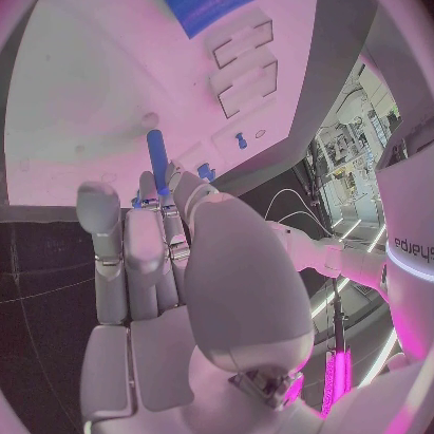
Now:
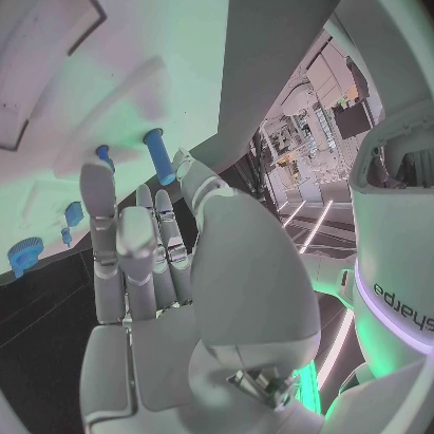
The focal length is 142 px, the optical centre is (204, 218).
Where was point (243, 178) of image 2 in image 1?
[300, 181]
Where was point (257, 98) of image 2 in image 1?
[313, 113]
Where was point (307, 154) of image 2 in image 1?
[364, 167]
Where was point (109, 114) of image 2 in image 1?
[248, 116]
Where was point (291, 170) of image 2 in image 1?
[347, 183]
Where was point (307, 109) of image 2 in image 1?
[363, 117]
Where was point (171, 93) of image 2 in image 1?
[272, 111]
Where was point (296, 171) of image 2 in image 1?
[352, 185]
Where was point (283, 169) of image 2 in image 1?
[339, 181]
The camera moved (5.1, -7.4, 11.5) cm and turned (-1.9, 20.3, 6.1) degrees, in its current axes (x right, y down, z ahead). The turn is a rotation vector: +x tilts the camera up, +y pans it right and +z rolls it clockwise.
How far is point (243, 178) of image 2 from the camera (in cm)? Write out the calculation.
In image 1: (300, 181)
Lens distortion: too large to triangulate
Depth by eye ≈ 67.9 cm
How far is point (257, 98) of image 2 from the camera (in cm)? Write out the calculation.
In image 1: (313, 113)
Lens distortion: too large to triangulate
Depth by eye ≈ 18.9 cm
